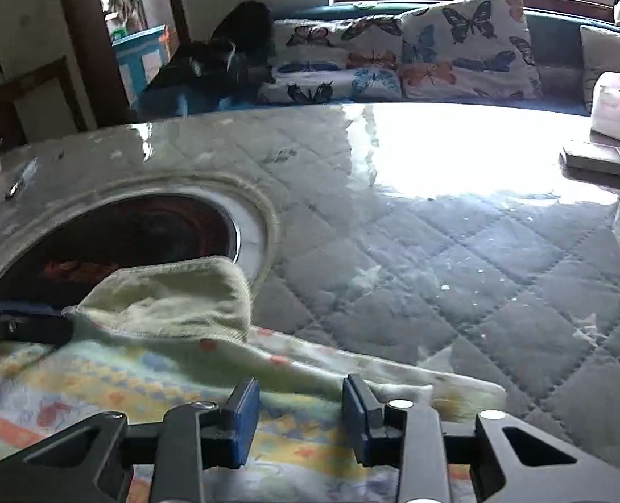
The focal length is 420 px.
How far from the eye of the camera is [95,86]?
235.0 centimetres

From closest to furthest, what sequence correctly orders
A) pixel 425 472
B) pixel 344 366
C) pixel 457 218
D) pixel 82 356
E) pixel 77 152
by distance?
pixel 425 472
pixel 344 366
pixel 82 356
pixel 457 218
pixel 77 152

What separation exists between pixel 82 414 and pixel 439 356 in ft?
0.547

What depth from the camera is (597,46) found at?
134.1 centimetres

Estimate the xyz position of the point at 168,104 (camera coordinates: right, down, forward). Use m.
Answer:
(-0.499, -0.530, 1.384)

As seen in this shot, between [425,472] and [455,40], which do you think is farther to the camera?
[455,40]

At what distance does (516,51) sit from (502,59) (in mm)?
76

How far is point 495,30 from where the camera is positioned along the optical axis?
4.760ft

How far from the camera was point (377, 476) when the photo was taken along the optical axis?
4.71 inches

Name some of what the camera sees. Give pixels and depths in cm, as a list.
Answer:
- dark round inset [151, 232]: 32.3 cm
- patterned garment [162, 300]: 23.1 cm
- butterfly cushions [463, 44]: 151.2 cm

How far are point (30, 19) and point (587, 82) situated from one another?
3229 mm

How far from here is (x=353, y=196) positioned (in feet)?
1.041

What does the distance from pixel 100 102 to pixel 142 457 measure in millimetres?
2903

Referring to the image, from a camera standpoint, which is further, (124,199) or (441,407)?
(124,199)

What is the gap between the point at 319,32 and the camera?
166.0 centimetres

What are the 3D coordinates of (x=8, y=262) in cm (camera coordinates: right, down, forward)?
(-28.4, 0.4, 32.6)

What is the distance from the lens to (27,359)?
19.2cm

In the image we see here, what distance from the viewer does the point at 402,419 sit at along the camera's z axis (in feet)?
0.300
